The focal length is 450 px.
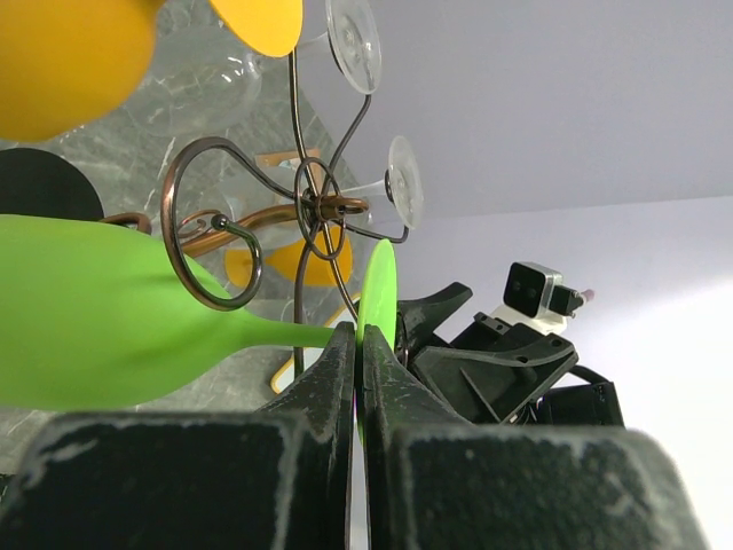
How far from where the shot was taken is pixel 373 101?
2.810 feet

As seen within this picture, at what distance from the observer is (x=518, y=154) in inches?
35.88

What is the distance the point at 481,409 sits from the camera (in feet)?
0.99

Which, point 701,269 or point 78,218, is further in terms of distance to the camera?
point 701,269

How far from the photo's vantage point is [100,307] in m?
0.16

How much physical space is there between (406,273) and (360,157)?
30.0 centimetres

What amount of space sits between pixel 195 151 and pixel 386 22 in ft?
2.26

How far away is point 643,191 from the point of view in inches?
36.95

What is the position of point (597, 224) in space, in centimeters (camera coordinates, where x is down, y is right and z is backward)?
(-12.0, 51.5, -99.0)

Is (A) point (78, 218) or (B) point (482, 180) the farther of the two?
(B) point (482, 180)

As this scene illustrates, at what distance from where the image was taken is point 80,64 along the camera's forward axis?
0.658ft

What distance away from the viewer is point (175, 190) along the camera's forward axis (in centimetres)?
12.4

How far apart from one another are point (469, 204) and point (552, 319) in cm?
74.1

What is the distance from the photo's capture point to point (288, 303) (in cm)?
78.2

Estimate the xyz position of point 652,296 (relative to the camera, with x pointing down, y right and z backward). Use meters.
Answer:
(0.037, 0.575, -0.890)

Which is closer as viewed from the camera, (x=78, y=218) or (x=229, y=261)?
(x=78, y=218)

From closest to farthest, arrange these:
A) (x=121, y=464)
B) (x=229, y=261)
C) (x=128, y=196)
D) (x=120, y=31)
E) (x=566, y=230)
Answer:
1. (x=121, y=464)
2. (x=120, y=31)
3. (x=128, y=196)
4. (x=229, y=261)
5. (x=566, y=230)

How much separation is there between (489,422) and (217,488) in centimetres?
29.3

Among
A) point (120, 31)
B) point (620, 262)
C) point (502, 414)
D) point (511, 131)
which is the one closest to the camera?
point (120, 31)

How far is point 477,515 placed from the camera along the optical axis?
0.04 meters

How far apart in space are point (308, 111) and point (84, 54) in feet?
2.38

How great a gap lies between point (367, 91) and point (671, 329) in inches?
33.48

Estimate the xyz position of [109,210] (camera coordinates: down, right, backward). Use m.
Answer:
(-0.072, -0.274, -0.476)
